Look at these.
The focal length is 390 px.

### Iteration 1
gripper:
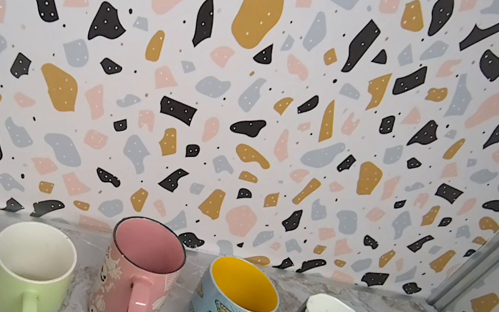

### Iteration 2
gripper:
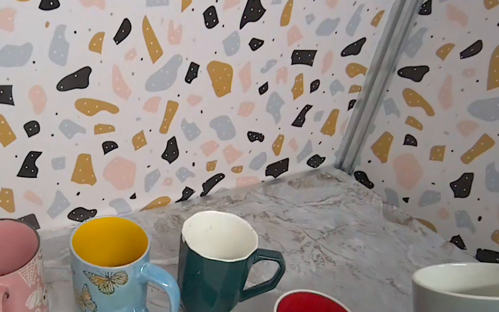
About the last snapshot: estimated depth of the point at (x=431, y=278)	359 mm
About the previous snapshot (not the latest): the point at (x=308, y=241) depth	758 mm
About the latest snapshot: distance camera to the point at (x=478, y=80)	768 mm
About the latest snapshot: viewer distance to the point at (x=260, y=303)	512 mm
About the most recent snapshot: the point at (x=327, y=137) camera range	881 mm
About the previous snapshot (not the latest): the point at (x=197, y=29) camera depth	516 mm
